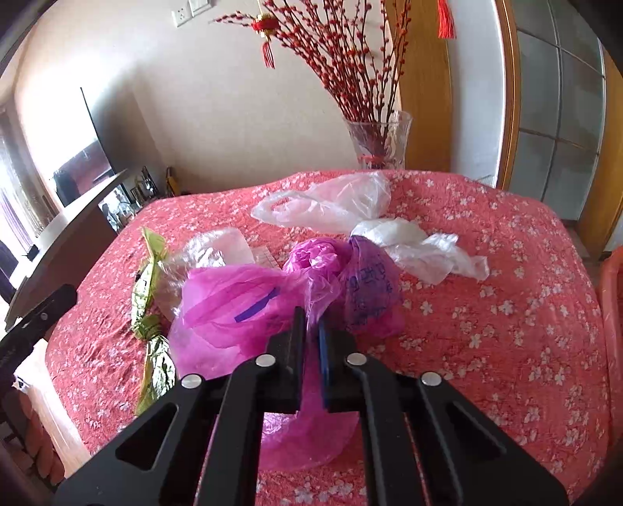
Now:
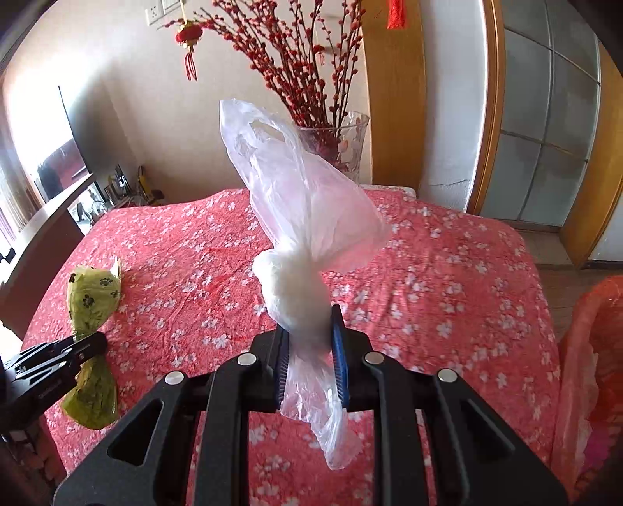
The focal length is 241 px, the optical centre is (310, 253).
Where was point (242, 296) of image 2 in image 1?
hidden
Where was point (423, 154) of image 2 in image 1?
[450, 151]
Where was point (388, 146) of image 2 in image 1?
[418, 144]
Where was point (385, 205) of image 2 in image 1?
[452, 184]
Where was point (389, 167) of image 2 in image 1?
[420, 164]
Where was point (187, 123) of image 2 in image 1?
[219, 124]
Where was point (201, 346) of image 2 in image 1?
hidden
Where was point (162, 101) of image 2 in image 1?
[193, 102]
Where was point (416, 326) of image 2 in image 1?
[500, 271]
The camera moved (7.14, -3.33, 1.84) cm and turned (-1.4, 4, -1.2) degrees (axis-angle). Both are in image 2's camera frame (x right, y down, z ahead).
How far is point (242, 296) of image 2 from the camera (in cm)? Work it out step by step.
Match in image 1: hidden, so can't triangulate
Estimated depth ~ 18.1 cm
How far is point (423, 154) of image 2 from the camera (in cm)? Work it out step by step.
Match in image 1: (450, 151)
Lens distortion: too large to triangulate
Estimated depth ~ 64.6 cm
